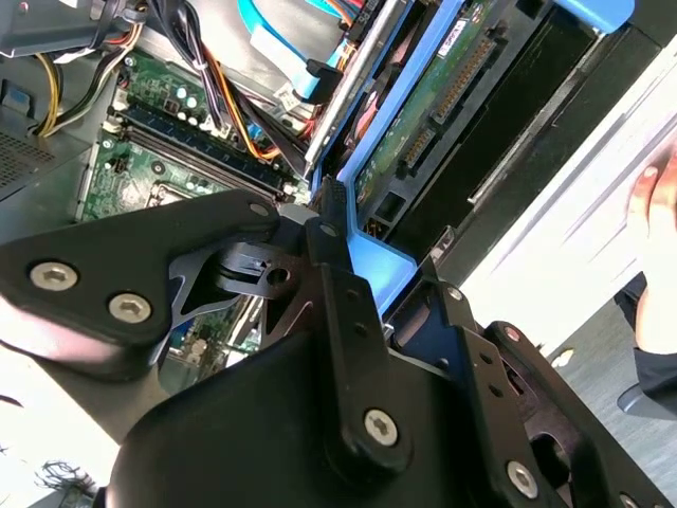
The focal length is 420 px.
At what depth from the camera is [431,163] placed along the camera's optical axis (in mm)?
136

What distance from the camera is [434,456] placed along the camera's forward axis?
0.231ft

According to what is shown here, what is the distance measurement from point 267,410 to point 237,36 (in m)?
0.325

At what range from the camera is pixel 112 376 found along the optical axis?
64 mm

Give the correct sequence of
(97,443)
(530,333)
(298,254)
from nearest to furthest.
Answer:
(97,443), (298,254), (530,333)

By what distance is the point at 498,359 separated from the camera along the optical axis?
95mm

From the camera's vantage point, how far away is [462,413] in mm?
80

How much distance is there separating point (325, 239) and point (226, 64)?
27.4cm

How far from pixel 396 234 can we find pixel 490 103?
5.1cm

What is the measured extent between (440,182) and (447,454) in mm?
89

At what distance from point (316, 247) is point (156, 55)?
0.293 meters

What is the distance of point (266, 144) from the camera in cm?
31.7

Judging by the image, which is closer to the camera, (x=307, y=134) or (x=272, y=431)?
(x=272, y=431)

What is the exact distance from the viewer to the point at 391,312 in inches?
5.32

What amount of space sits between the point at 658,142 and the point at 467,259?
27.4 cm

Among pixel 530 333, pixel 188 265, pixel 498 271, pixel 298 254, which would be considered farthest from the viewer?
pixel 530 333

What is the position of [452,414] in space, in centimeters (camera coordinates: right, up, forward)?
(2.2, -3.2, 8.1)

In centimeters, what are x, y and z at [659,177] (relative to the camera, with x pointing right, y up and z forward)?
(28.7, 6.6, 36.8)

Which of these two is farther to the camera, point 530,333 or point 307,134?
point 530,333

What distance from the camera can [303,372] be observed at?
7.4cm

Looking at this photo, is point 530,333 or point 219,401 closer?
point 219,401

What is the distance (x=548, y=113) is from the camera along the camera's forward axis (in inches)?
7.27

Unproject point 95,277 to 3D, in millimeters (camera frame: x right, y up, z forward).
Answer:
(-40, -4, 68)
